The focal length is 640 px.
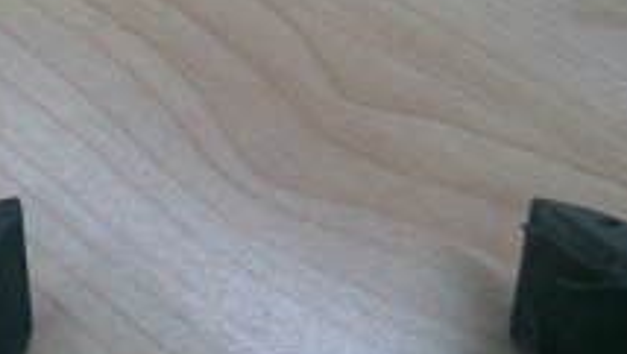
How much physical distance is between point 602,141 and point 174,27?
0.284ft

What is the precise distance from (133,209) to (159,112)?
2.1cm

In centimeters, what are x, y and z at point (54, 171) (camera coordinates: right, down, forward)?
(-4.7, -0.1, 11.1)

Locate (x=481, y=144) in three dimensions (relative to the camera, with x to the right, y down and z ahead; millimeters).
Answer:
(31, -6, 126)

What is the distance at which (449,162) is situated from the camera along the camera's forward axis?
0.403 ft

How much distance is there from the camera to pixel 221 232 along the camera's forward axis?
109 millimetres

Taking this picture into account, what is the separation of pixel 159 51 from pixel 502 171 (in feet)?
0.230

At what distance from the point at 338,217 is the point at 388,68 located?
1.43 inches

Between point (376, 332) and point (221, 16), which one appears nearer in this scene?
point (376, 332)

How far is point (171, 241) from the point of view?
107 millimetres

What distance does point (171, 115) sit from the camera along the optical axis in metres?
0.120

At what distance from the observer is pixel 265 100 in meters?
0.125

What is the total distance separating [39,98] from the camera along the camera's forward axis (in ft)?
0.389

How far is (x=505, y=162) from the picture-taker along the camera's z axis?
0.124 meters

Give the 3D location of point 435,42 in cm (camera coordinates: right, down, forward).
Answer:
(2.4, -2.8, 13.8)

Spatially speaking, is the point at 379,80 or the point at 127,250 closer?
the point at 127,250

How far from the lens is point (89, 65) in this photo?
0.124 m

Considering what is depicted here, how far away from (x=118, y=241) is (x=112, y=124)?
2.5 centimetres

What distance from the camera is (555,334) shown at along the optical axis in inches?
3.37

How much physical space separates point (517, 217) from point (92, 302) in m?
0.075

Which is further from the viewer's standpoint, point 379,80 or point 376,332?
point 379,80
